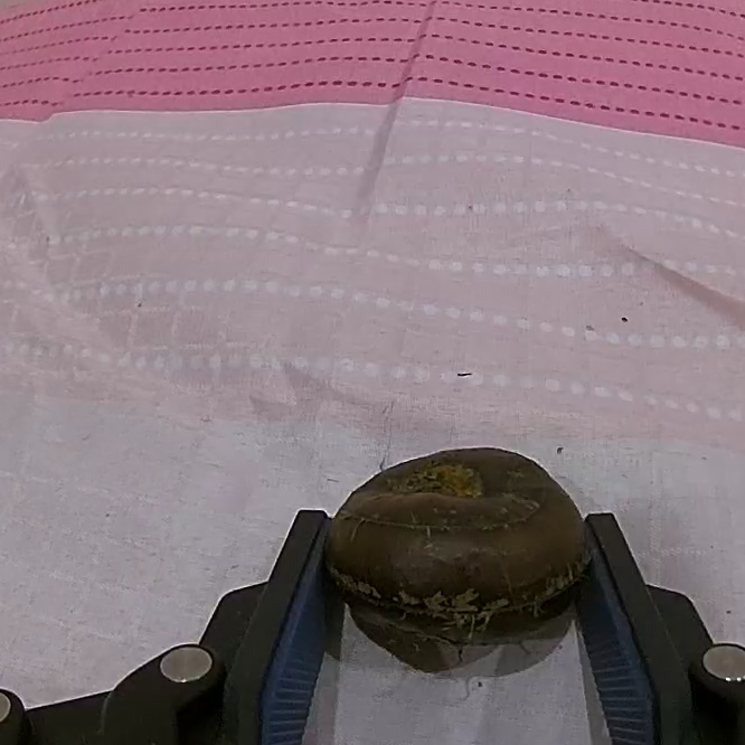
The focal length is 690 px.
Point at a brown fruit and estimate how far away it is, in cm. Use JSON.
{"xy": [455, 557], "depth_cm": 9.6}
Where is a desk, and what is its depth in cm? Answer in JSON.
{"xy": [571, 294], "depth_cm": 16.6}
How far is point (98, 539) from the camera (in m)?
0.12
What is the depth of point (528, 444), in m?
0.14
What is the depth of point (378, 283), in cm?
16.8
